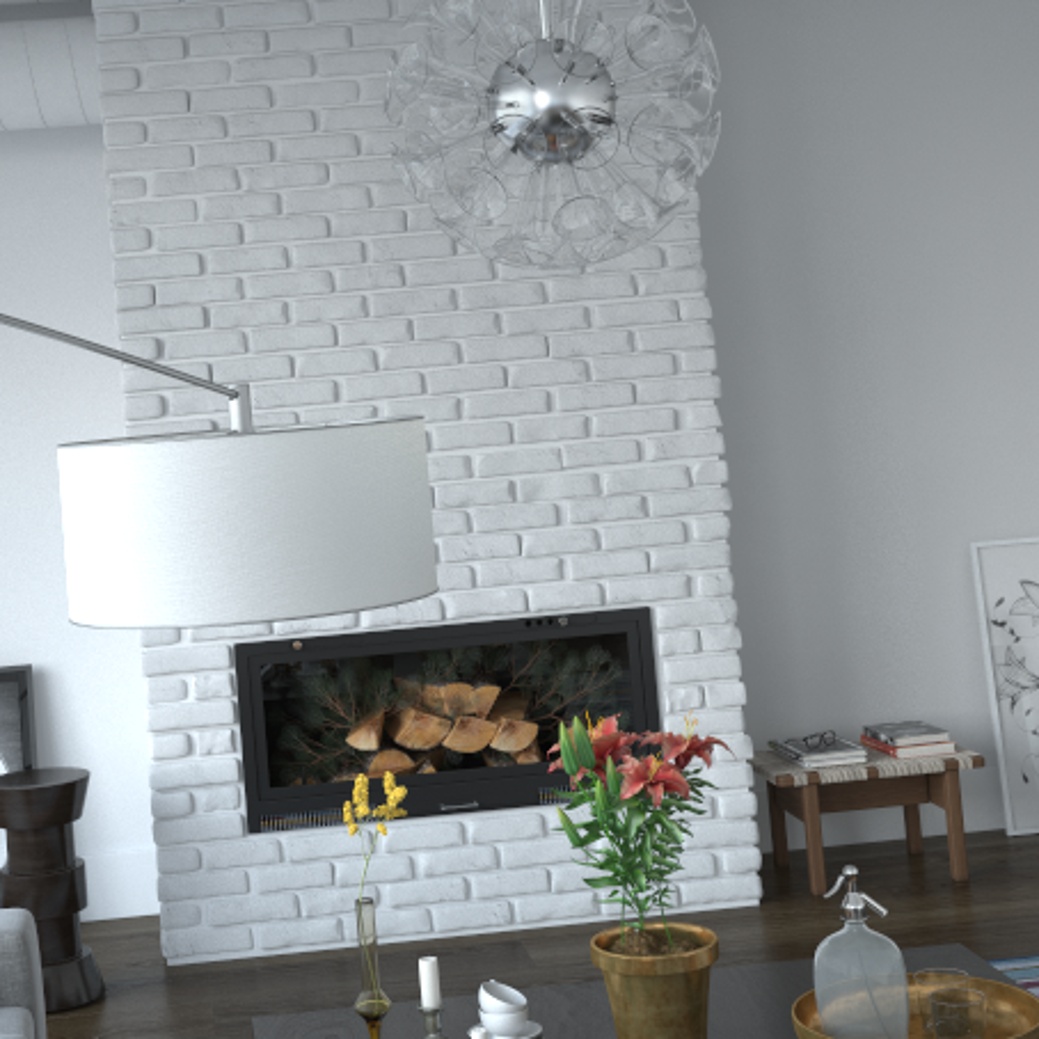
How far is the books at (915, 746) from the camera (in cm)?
591.6
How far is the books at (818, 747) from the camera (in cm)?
588.0
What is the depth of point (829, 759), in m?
5.864
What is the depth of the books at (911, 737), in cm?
592.5
